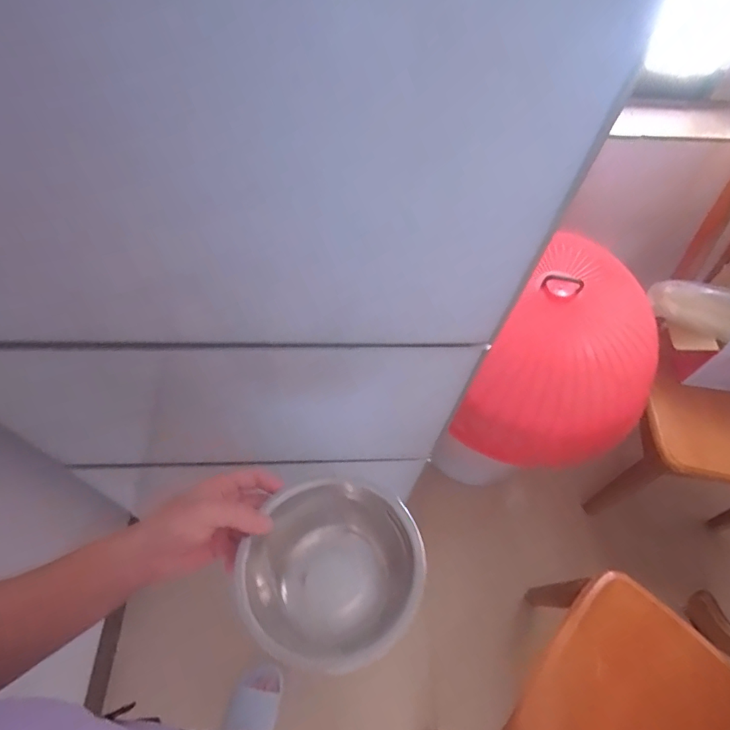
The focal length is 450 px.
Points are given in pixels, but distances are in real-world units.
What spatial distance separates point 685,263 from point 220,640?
4.487ft

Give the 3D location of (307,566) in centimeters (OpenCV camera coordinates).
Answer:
(-5.1, 18.1, 40.7)

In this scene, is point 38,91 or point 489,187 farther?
point 489,187

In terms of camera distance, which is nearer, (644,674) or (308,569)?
(308,569)

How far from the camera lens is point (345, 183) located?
875 millimetres

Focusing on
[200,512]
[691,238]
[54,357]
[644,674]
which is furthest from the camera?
[691,238]

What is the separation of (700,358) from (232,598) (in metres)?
1.202

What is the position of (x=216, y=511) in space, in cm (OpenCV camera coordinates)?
(-12.3, 12.2, 37.7)

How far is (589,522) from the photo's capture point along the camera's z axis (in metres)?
1.276

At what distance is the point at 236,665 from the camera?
101.7cm

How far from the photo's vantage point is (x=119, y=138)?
0.307 meters

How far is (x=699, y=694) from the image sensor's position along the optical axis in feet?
2.341

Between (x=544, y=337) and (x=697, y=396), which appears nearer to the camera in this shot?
(x=544, y=337)

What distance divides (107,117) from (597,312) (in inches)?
31.83

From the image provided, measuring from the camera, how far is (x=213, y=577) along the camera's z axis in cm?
105.3

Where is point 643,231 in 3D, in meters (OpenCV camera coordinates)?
(0.656, -0.314, 1.056)

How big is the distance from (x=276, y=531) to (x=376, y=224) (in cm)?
77.2

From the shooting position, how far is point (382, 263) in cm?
107.0

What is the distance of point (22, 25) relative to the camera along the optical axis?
0.171 metres

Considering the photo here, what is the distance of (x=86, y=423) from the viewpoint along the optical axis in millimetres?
594

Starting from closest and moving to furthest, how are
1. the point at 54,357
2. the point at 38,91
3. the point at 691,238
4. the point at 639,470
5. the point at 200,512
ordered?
the point at 38,91
the point at 200,512
the point at 54,357
the point at 691,238
the point at 639,470

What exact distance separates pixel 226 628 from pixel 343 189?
3.266 feet

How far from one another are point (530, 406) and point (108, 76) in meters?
0.754
